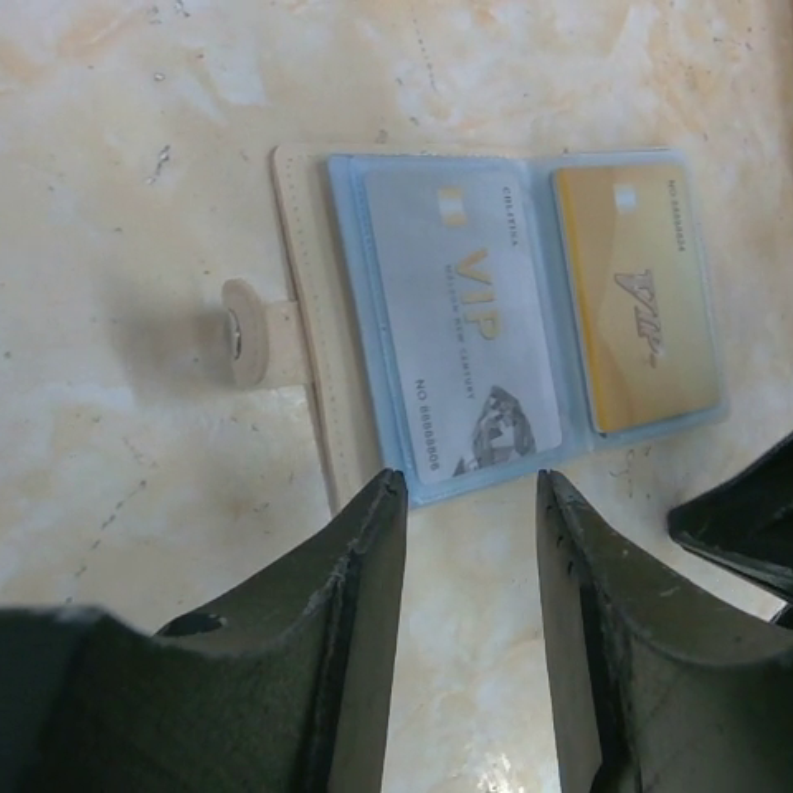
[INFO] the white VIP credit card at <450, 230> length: 86 mm
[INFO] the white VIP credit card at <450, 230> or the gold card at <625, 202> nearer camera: the white VIP credit card
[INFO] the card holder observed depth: 219 mm
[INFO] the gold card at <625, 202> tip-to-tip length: 85 mm
